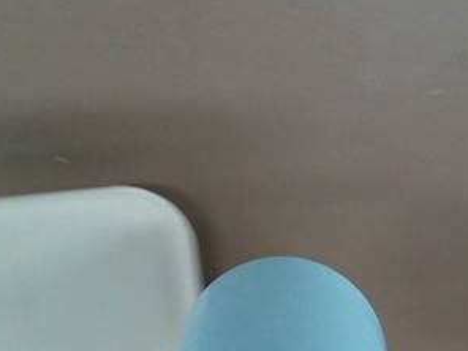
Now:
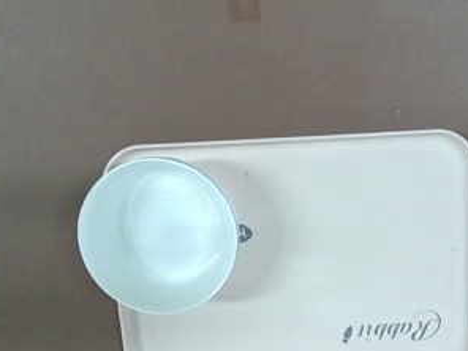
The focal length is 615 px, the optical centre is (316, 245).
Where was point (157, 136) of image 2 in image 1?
out of view
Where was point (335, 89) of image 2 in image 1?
out of view
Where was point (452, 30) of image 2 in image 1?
[127, 29]
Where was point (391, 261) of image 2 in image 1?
out of view
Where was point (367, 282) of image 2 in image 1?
out of view
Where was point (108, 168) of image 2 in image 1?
out of view
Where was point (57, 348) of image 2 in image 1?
out of view
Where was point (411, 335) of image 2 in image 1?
out of view
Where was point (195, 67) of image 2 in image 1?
out of view
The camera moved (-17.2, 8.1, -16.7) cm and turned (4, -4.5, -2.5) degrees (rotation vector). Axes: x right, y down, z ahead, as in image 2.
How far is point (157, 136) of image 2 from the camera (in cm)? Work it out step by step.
Same point in image 1: out of view, so can't triangulate
Depth by eye ≈ 49.7 cm
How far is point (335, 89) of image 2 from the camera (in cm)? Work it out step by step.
Same point in image 1: out of view, so can't triangulate
Depth by eye ≈ 49.1 cm
